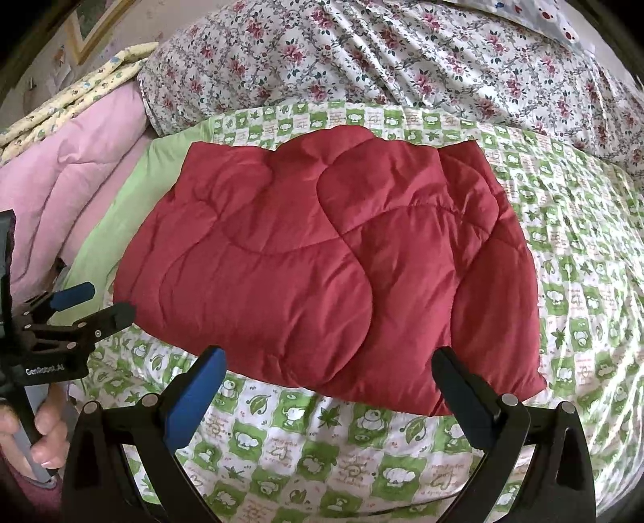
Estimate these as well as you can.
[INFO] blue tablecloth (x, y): blue tablecloth not found
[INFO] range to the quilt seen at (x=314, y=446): 198 mm
